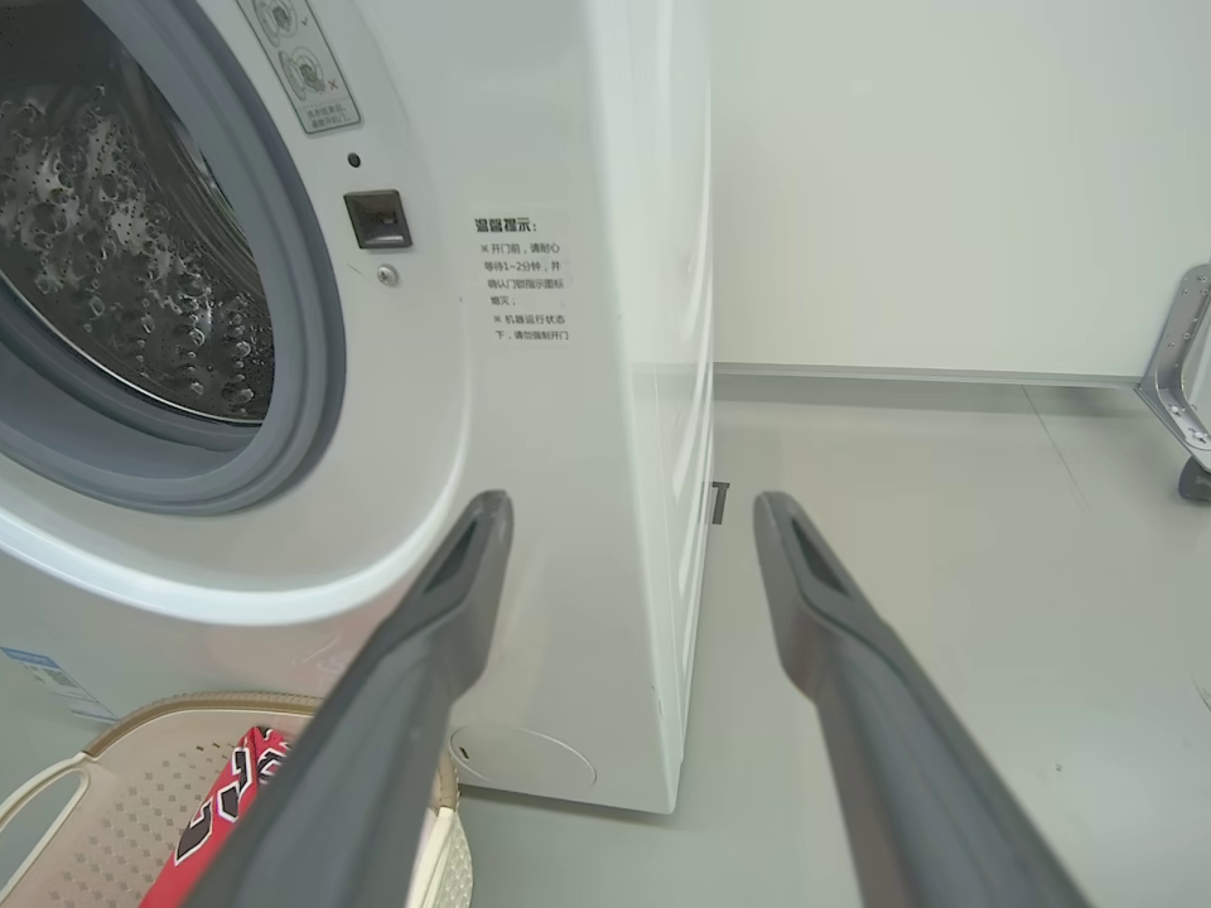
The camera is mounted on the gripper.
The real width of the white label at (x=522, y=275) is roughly 4 cm.
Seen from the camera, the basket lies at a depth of 45 cm.
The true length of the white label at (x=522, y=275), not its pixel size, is 5 cm.
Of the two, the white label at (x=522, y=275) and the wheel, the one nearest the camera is the white label.
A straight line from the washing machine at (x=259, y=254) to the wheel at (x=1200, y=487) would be 95 cm long.
